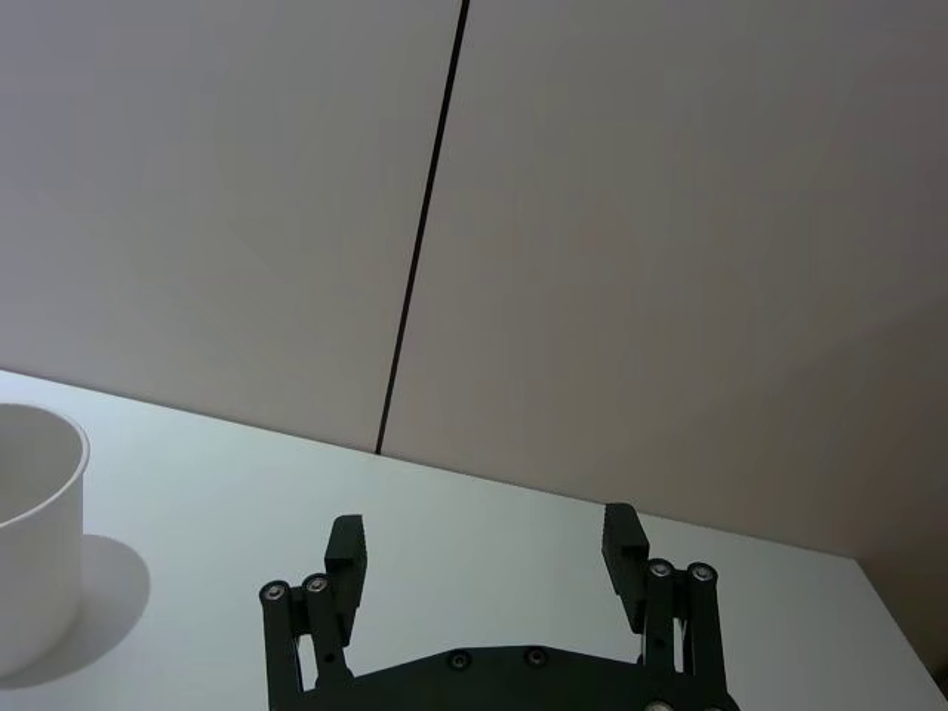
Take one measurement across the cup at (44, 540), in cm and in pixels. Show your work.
True size ≈ 12.3 cm
Edges: (44, 409), (44, 653)
Apparent size = 653 − 409 = 244 px
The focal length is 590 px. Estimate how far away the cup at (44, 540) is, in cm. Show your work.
Distance = focal length × true size / apparent size = 590 × 12.3 / 244 = 29.7 cm
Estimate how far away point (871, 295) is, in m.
0.374
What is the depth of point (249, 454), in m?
0.441
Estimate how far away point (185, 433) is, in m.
0.442
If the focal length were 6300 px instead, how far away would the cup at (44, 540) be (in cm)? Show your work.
Distance = focal length × true size / apparent size = 6300 × 12.3 / 244 = 317.6 cm
